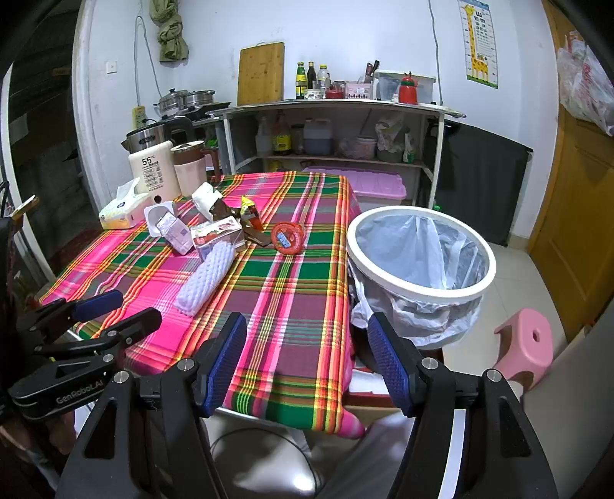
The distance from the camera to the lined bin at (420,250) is 42.7 centimetres.
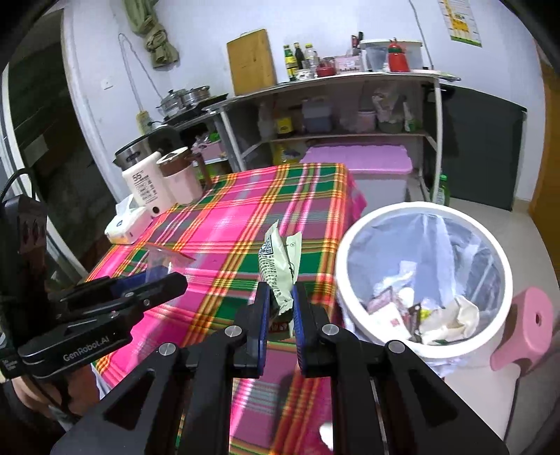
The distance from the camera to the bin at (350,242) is 26.6 centimetres.
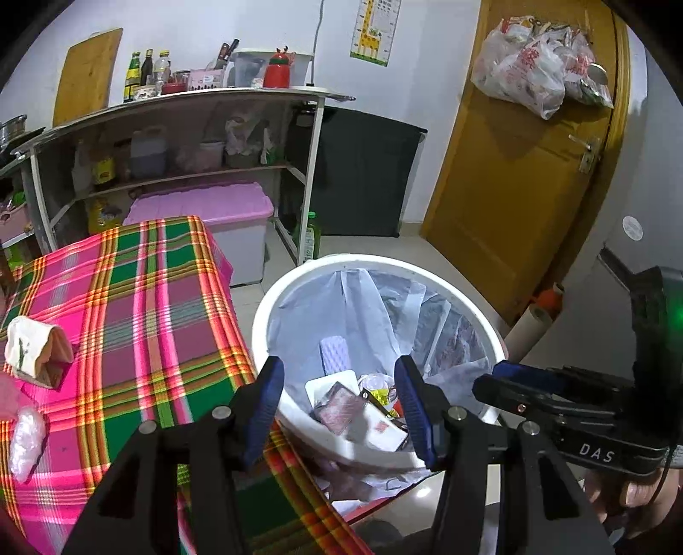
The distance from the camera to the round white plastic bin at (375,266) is 31.8 centimetres.
